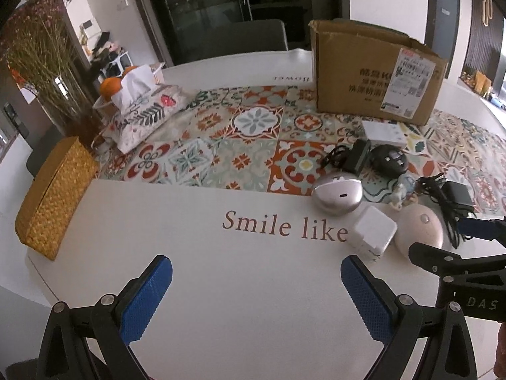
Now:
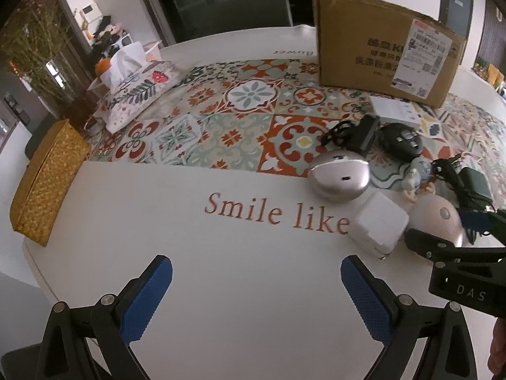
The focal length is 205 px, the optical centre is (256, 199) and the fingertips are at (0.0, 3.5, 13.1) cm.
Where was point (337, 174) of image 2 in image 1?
[336, 192]
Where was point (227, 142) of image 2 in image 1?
[238, 165]
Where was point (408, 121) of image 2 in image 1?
[395, 141]
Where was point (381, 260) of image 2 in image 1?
[375, 261]
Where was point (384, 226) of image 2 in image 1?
[377, 232]
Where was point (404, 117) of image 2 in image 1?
[392, 138]
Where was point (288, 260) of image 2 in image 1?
[297, 265]
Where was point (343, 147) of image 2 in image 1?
[339, 168]
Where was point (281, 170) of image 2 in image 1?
[288, 190]
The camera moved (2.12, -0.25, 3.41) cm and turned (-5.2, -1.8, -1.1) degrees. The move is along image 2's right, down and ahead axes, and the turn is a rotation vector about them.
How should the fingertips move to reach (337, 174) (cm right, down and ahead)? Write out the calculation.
Match in image 1: (336, 192)
Lens distortion: small
Without the rotation = (336, 192) rotated by (5.2, 1.8, 1.1) degrees = (344, 175)
Disparity in x = 344 − 337 = 7 px, too small to triangulate
Depth ≈ 17.3 cm
Right of the camera ≈ 7.3 cm
Down from the camera ≈ -2.2 cm
From the fingertips = (right, down, depth) − fingertips = (7.3, -2.2, 17.3) − (0.0, 3.5, 13.1) = (7.3, -5.7, 4.2) cm
Between the fingers? no
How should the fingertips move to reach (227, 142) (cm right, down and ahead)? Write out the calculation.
Match in image 1: (238, 165)
Lens distortion: small
Without the rotation = (238, 165) rotated by (5.2, 1.8, 1.1) degrees = (245, 145)
Disparity in x = 245 − 227 = 18 px
Pixels from centre = 245 − 256 = -11 px
Depth = (focal length × move right − pixels from centre × move ahead) ÷ disparity = (205 × 2.12 − (-11) × 3.41) ÷ 18 = (434.6 − (-37.51)) ÷ 18 = 472.11 ÷ 18 = 26.2 cm
Right of the camera ≈ -3.8 cm
Down from the camera ≈ -7.5 cm
From the fingertips = (right, down, depth) − fingertips = (-3.8, -7.5, 26.2) − (0.0, 3.5, 13.1) = (-3.8, -11.0, 13.1) cm
Between the fingers? no
